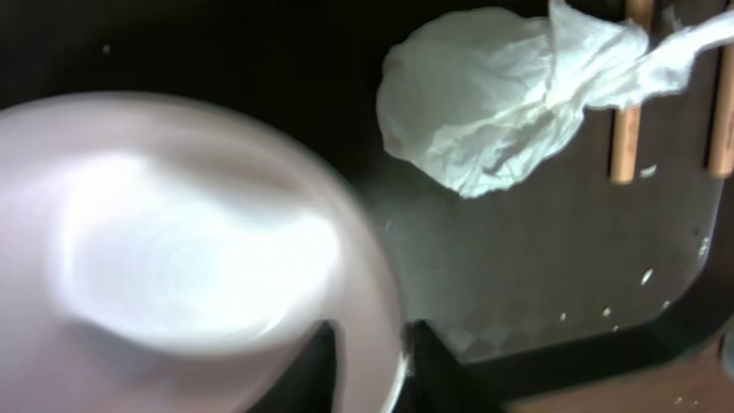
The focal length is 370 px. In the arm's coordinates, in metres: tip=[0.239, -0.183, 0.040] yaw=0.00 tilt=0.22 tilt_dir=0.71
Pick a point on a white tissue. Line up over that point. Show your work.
White tissue: pixel (496, 75)
Where the gripper would land: (353, 285)
Gap right in the image ≈ 0.038 m
Gap up in the image ≈ 0.064 m
Image right, in the arm's axes = (cos(yaw), sin(yaw)) = (cos(0.00), sin(0.00)) = (1.000, 0.000)
Image up, in the arm's axes = (-sin(yaw), cos(yaw)) = (0.000, 1.000)
Move = gap right × image right + gap up × image up = 0.038 × (1.000, 0.000) + 0.064 × (0.000, 1.000) = (0.038, 0.064) m
New position = tip + move = (0.239, -0.183) + (0.038, 0.064) = (0.277, -0.119) m
Distance to move = √(0.038² + 0.064²) = 0.074 m
Lined up to begin with (within 0.02 m)? 0.074 ≥ 0.02, so no
